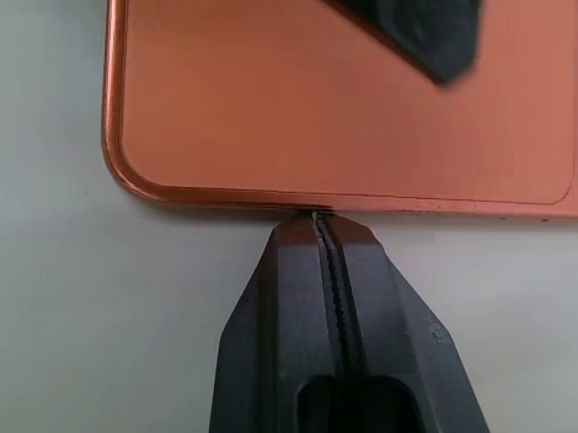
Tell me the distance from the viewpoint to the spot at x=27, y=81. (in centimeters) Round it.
about 9 centimeters
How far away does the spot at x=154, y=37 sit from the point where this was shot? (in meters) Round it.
about 0.09 meters
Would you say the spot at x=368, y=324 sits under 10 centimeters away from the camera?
yes
